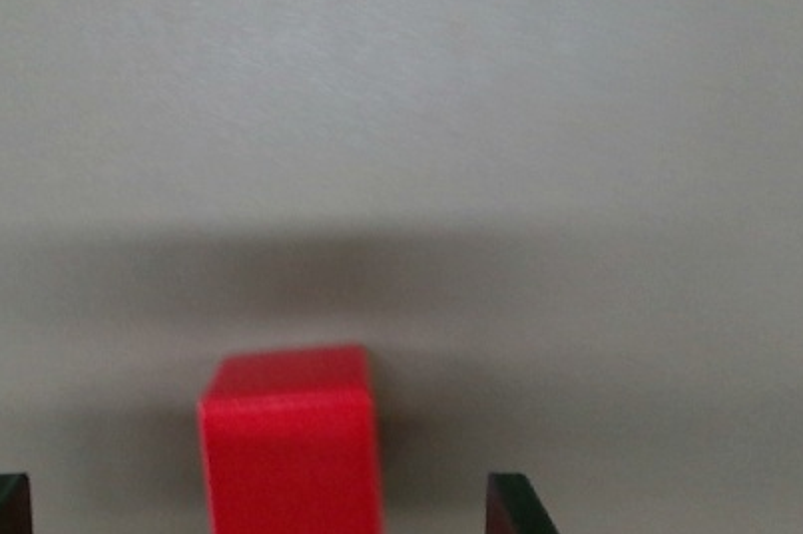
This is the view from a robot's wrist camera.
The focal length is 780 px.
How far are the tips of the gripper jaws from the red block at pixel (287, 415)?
The fingertips are 1.9 inches from the red block at pixel (287, 415).
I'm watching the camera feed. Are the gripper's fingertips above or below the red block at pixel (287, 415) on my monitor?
In the photo, the gripper's fingertips are below the red block at pixel (287, 415).
